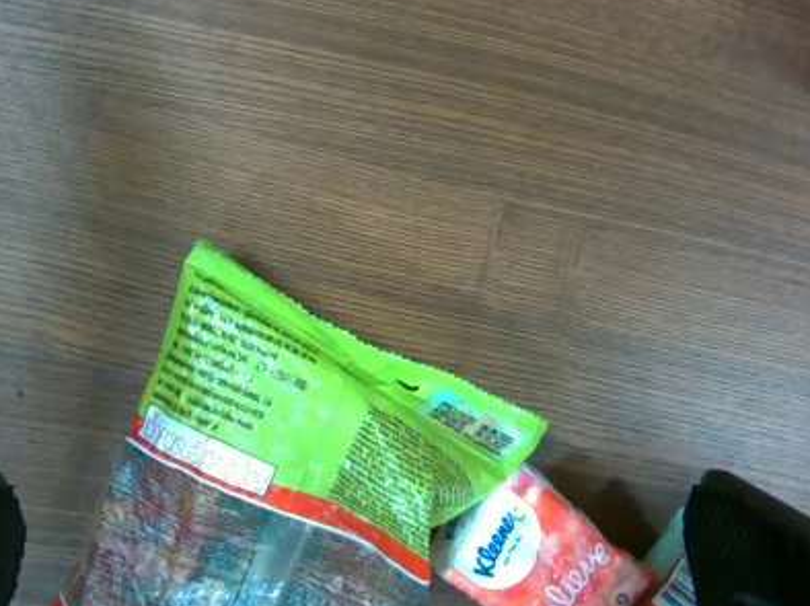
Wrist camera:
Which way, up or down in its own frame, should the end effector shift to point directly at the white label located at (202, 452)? Down
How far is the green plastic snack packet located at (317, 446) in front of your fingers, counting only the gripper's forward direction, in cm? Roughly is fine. About 10 centimetres
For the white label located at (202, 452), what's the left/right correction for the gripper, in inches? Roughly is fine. 2 inches to the left
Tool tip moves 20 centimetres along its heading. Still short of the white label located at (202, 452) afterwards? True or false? False
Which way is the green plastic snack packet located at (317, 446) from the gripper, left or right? Left
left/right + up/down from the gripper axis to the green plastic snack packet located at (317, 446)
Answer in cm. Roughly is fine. 1 centimetre to the left and 8 centimetres down
